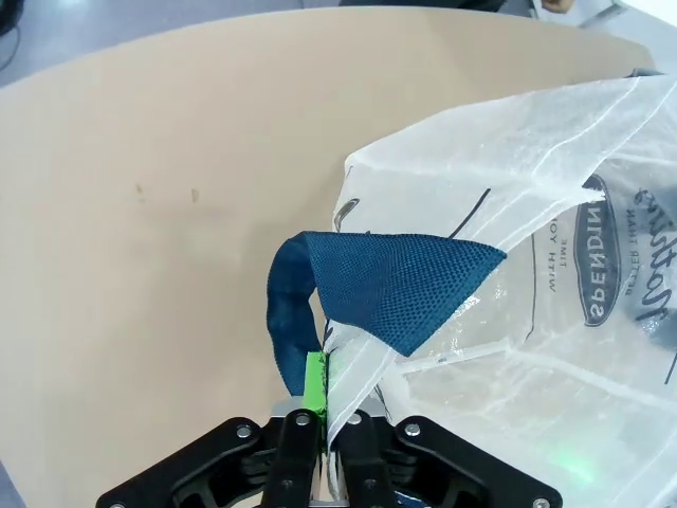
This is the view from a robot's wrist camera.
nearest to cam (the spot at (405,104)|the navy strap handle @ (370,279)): navy strap handle @ (370,279)
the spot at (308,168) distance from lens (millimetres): 380
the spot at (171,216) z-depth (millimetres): 358
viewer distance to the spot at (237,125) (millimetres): 367
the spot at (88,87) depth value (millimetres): 327
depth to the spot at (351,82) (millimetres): 381
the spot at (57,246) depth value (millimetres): 329
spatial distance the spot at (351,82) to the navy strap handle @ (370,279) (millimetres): 324
